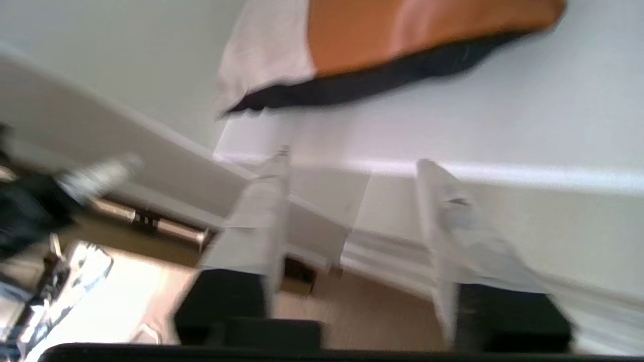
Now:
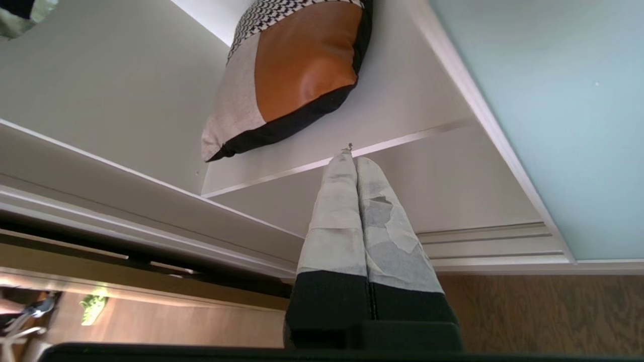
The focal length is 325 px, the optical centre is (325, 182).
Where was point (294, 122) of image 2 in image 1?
[367, 84]
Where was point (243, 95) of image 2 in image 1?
[285, 15]
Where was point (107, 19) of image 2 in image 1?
out of view
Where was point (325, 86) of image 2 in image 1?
[460, 21]
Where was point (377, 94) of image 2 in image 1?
[560, 60]
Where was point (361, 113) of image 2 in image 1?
[510, 93]
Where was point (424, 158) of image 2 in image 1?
hidden
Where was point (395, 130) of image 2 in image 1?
[602, 156]
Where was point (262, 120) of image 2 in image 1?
[311, 67]
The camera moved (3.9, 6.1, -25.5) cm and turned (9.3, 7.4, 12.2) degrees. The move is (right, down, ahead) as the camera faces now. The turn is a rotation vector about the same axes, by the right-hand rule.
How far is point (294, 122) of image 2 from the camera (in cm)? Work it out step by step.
In image 1: (367, 84)
Lens distortion: small
With the camera's turn undone = (367, 84) rotated by (-9.3, -7.4, -12.2) degrees = (309, 137)
Shift in x = 309 - 294 = 15 px
Pixels from centre = 309 - 325 = -16 px
Depth = (focal length * move right - pixels from centre * move ahead) / shift = (325 * 3.9 - (-16) * (-25.5)) / 15 = (1267.5 - 408) / 15 = 859.5 / 15 = 57.3 cm
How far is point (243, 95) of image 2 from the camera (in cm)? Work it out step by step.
In image 1: (285, 15)
Lens distortion: small
With the camera's turn undone = (285, 15) rotated by (-9.3, -7.4, -12.2) degrees = (218, 89)
Shift in x = 218 - 243 = -25 px
Pixels from centre = 218 - 325 = -107 px
Depth = (focal length * move right - pixels from centre * move ahead) / shift = (325 * 3.9 - (-107) * (-25.5)) / (-25) = (1267.5 - 2728.5) / (-25) = -1461 / (-25) = 58.4 cm
